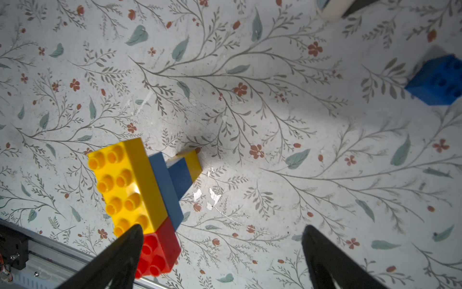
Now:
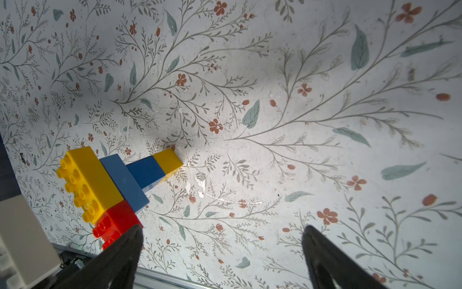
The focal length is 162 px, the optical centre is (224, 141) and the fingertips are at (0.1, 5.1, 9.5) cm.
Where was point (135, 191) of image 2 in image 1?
[175, 205]
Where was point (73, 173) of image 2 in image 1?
[122, 173]
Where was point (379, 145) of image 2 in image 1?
[380, 223]
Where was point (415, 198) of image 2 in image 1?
[383, 265]
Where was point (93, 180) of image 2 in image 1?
[144, 189]
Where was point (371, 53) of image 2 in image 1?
[407, 158]
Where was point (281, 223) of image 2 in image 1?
[279, 255]
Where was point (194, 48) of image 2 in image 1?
[270, 67]
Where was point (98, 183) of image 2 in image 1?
[149, 194]
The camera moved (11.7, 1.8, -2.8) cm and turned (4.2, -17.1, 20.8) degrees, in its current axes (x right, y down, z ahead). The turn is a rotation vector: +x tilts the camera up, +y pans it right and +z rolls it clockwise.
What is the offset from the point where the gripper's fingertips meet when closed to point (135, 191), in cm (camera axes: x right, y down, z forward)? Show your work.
Match in image 1: (175, 205)
Lens distortion: small
Without the rotation = (175, 205) rotated by (-4.2, 17.1, -20.8) degrees = (251, 222)
Parallax in x = 251 − 135 = 116 px
Pixels from centre = 251 − 224 = 27 px
Depth = (focal length × move right − pixels from centre × move ahead) / parallax = (162 × 11.7 − 27 × (-2.8)) / 116 = (1895.4 − (-75.6)) / 116 = 1971 / 116 = 17.0 cm
Right of the camera ≈ -9.2 cm
Down from the camera ≈ 4.9 cm
Offset = (right, down, depth) − fingertips = (-9.2, 4.9, 17.0) − (0.1, 5.1, 9.5) = (-9.3, -0.2, 7.5) cm
If I closed now, would that point be between the fingertips? no
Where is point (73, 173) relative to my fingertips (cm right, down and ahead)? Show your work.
Match in image 1: (122, 173)
Lens distortion: small
Without the rotation = (122, 173) rotated by (-4.2, 17.1, -20.8) degrees = (195, 204)
Parallax in x = 195 − 73 = 122 px
Pixels from centre = 195 − 224 = -29 px
Depth = (focal length × move right − pixels from centre × move ahead) / parallax = (162 × 11.7 − (-29) × (-2.8)) / 122 = (1895.4 − 81.2) / 122 = 1814.2 / 122 = 14.9 cm
Right of the camera ≈ -13.8 cm
Down from the camera ≈ 2.7 cm
Offset = (right, down, depth) − fingertips = (-13.8, 2.7, 14.9) − (0.1, 5.1, 9.5) = (-13.9, -2.4, 5.4) cm
If I closed now, would that point be between the fingertips? no
